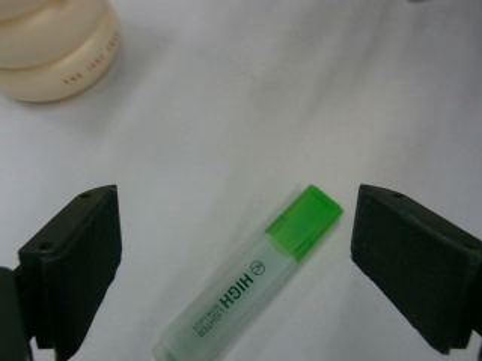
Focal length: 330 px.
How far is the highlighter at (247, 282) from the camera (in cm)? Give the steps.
Actual span: about 2.9 cm
Edge pixels: (227, 263), (267, 301)
Span in the image = sqrt((267 - 227)^2 + (301 - 263)^2) = 55 px
Distance from the camera = focal length * actual span / span in the image = 330 * 2.9 / 55 = 17.4 cm
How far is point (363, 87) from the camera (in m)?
0.22
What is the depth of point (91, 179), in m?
0.20
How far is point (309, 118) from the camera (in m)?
0.22
